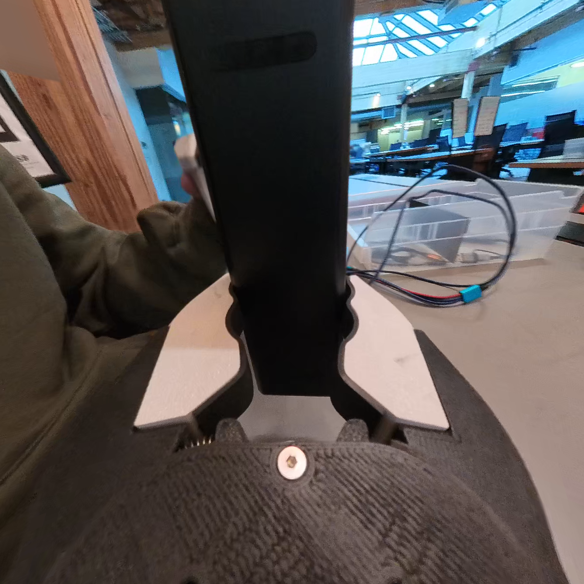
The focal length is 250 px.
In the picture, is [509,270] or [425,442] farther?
[509,270]

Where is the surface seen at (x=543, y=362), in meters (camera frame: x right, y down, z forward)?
(0.216, 0.060, 0.210)

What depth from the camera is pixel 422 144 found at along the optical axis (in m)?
4.484

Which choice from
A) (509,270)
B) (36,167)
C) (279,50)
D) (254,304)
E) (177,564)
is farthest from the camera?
(36,167)

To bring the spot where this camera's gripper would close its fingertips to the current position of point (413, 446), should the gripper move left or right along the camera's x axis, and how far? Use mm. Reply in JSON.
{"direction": "right", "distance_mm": 28}

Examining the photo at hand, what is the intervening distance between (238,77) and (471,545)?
11.3cm

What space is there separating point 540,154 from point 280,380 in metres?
5.082

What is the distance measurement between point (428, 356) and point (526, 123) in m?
6.953

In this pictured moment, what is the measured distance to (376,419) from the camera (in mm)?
65

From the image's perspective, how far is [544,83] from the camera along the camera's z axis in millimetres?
4644

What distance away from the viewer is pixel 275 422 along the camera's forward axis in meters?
0.190

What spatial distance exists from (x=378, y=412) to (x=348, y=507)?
2.5 cm

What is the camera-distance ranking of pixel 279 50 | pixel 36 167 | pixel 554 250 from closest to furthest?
pixel 279 50, pixel 554 250, pixel 36 167

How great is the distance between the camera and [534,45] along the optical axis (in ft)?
15.555

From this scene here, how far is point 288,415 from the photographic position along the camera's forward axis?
0.639 feet

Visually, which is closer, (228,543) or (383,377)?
(228,543)

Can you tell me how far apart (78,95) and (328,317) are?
88.1cm

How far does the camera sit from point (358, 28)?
478.6 centimetres

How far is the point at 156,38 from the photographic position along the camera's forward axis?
3950mm

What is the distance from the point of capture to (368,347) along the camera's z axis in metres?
0.082

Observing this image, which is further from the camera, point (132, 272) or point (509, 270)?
point (509, 270)

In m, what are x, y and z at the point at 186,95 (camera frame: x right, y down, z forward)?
(-0.030, -0.057, 0.071)

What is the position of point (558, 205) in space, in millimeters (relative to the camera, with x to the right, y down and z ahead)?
(364, -118, 335)

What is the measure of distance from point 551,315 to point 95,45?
1.100 meters

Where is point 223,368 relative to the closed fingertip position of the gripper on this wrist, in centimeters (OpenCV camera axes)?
(-2.1, 3.1, -7.0)

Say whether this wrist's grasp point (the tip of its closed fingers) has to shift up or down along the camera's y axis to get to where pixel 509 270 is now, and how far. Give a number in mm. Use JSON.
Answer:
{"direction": "up", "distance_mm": 23}

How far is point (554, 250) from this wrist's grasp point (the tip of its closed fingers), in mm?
506
